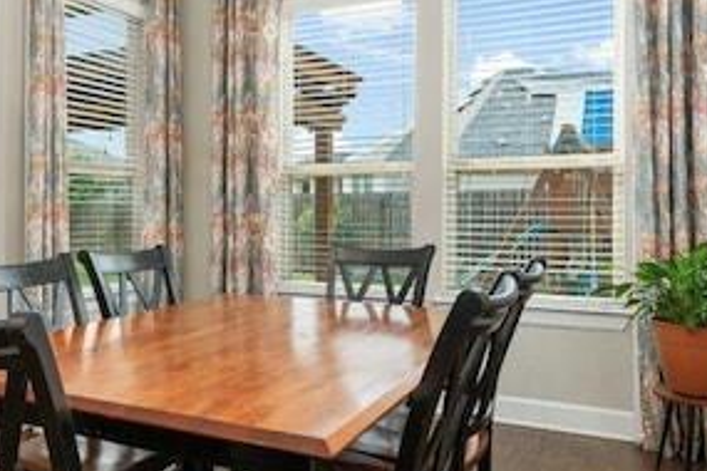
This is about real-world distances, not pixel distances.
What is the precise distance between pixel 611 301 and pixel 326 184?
1.71m

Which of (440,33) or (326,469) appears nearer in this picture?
(326,469)

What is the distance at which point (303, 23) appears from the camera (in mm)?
4285

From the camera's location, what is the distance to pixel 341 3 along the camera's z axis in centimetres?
414

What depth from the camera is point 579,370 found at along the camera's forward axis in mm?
3749

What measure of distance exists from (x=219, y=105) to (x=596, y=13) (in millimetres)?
2168

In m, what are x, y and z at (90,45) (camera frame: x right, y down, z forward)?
(-1.58, -1.14, 3.88)

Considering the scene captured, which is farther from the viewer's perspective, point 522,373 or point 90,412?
point 522,373

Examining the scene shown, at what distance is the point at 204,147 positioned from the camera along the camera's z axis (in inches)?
175

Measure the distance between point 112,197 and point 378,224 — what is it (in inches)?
65.5

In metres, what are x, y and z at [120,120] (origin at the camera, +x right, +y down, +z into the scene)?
(-1.50, -0.74, 4.19)

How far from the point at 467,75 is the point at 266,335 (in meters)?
2.39

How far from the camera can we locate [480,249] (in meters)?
3.97

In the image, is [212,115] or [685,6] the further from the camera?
[212,115]

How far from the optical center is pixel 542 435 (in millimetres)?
3693

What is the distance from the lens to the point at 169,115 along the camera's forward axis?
427 cm

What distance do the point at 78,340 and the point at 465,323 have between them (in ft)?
3.74

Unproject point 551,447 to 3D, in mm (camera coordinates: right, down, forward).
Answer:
(919, 1008, 3508)

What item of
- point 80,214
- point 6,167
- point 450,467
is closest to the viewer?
point 450,467

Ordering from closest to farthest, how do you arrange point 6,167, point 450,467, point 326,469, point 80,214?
point 326,469
point 450,467
point 6,167
point 80,214

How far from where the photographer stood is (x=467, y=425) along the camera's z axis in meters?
1.83

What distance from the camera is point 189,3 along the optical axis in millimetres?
4425

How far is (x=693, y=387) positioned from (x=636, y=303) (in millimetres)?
390
